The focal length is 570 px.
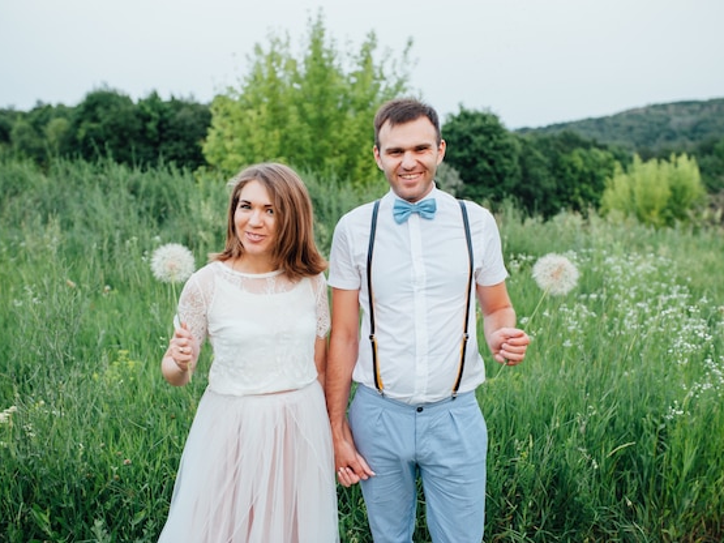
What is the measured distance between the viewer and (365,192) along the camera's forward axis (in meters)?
9.70

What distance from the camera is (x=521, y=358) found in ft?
6.78

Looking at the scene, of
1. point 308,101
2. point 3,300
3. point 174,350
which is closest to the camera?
point 174,350

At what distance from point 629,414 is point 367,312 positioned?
6.18 ft

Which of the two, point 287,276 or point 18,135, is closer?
point 287,276

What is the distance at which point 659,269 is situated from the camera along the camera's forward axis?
24.7ft

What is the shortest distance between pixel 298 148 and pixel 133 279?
28.9 ft

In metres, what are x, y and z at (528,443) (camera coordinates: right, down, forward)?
(0.90, 0.92, 3.04)

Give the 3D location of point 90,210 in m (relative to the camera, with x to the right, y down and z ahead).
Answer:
(-3.49, -0.78, 7.38)

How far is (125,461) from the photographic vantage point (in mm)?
2724

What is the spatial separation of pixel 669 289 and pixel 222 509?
5400mm

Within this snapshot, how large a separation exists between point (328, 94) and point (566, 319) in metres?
10.9

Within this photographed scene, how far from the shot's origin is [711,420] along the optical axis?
323 centimetres

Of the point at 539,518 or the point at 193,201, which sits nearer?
the point at 539,518

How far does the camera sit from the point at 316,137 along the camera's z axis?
547 inches

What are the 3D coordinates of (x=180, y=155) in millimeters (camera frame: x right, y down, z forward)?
(-12299, -7837, 38876)

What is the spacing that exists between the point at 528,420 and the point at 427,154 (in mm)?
1760

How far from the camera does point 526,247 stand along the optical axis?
27.3ft

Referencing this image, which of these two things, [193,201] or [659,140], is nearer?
[193,201]

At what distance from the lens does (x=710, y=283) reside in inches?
281

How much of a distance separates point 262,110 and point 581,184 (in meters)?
52.4

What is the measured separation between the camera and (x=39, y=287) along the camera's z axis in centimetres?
451

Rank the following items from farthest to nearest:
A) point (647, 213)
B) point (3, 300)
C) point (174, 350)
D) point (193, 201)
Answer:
point (647, 213)
point (193, 201)
point (3, 300)
point (174, 350)
